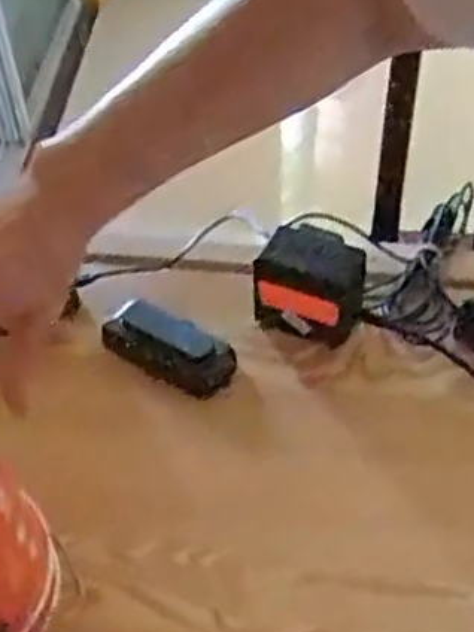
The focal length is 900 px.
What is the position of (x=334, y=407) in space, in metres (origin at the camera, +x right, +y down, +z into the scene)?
(0.075, 0.070, 0.689)

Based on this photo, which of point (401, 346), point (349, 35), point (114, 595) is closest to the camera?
point (349, 35)

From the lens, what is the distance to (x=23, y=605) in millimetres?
525

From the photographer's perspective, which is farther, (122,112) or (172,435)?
(172,435)

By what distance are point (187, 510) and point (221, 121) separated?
10.26 inches

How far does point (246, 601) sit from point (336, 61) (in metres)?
0.333

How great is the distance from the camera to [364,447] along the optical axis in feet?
2.164

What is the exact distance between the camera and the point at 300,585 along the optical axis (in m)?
0.583

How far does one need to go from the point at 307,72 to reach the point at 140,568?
32.2 cm

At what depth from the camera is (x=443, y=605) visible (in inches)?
22.55

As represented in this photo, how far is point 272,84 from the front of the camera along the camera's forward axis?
20.27 inches

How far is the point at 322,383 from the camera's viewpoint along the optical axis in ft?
2.307

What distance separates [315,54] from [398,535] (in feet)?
1.029

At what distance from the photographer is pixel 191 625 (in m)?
0.564

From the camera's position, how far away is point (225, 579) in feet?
1.919

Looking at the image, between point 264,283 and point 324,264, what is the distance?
5.0 centimetres

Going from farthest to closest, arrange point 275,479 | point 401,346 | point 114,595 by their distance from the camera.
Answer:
point 401,346, point 275,479, point 114,595

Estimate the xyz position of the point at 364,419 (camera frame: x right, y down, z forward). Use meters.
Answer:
(0.096, 0.078, 0.677)

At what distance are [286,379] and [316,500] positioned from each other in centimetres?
11.9

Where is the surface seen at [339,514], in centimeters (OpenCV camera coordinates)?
(7.2, 13.9, 62.0)

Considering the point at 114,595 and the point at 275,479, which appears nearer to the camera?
the point at 114,595

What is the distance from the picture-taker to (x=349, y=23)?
0.504 metres

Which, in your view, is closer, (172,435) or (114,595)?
(114,595)
